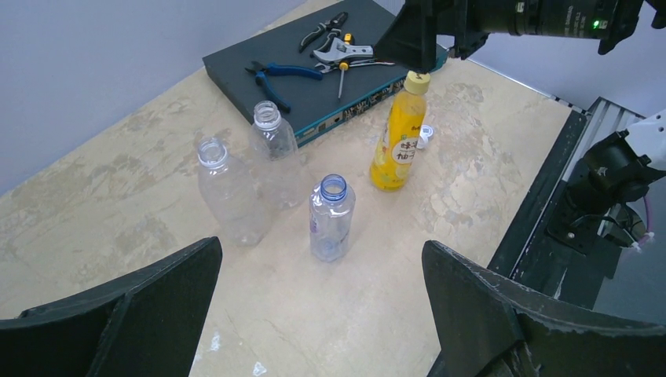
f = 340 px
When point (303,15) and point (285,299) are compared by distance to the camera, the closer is point (285,299).
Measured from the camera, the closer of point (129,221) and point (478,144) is point (129,221).
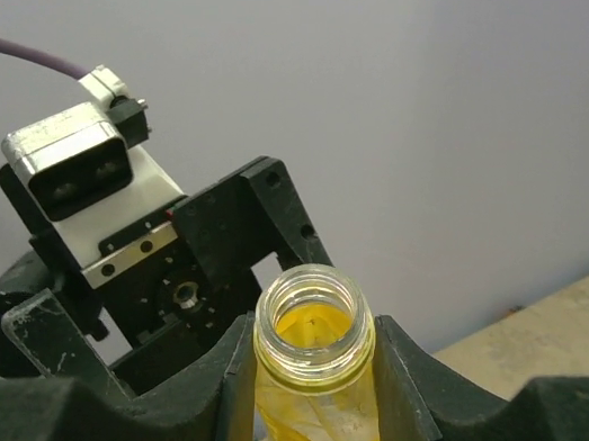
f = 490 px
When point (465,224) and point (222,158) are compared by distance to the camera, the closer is point (222,158).
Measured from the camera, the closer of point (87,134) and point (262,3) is point (87,134).
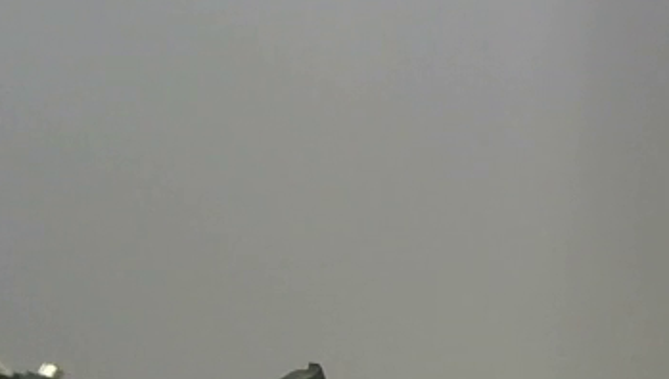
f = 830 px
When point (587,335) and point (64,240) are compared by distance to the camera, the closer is point (64,240).
